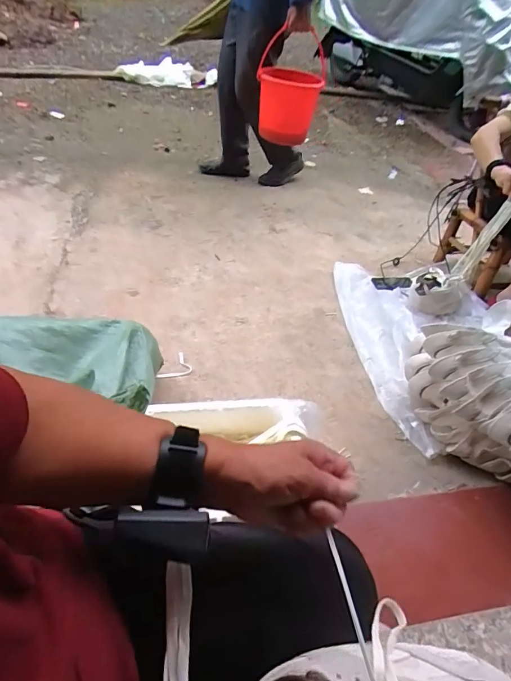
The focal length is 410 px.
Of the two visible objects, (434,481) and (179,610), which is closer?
(179,610)

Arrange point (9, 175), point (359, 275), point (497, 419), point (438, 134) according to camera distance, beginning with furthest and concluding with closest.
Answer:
1. point (438, 134)
2. point (9, 175)
3. point (359, 275)
4. point (497, 419)

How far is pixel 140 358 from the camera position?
905 millimetres

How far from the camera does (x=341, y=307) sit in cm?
133.4

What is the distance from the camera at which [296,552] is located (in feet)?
1.25

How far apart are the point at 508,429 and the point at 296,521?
27.08 inches

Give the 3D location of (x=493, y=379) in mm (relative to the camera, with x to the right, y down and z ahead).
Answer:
(499, 81, 860)

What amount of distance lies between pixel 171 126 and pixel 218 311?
160.5 centimetres

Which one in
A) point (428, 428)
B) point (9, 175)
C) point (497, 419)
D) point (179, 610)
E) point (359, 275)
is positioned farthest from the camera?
point (9, 175)

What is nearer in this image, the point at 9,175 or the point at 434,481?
the point at 434,481

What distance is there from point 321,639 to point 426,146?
104.29 inches

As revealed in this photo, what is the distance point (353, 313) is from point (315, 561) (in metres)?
1.02

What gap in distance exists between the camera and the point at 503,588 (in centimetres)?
77.5

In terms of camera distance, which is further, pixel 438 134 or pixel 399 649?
pixel 438 134

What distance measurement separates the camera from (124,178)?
2.09 m

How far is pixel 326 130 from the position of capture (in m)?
2.35

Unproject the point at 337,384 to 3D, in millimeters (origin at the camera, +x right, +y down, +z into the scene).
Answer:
(226, 120, 1132)

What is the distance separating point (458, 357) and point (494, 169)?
1.733 ft

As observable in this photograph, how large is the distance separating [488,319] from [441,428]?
0.35m

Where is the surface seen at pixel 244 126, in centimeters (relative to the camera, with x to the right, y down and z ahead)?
(-4.7, -92.1, 176.9)

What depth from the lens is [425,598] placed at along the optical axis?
75.2 cm

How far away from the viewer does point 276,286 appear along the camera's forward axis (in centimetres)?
141.0

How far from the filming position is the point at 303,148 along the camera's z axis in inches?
87.95
